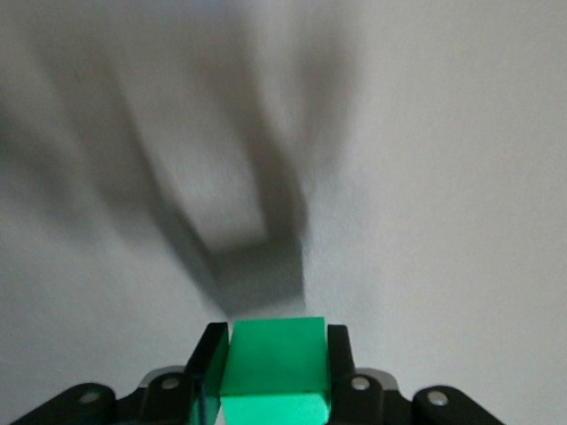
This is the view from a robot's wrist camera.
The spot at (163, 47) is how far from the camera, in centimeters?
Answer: 13.3 cm
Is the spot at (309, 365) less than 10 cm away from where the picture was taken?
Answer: no
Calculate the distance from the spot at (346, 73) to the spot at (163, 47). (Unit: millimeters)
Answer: 58 mm
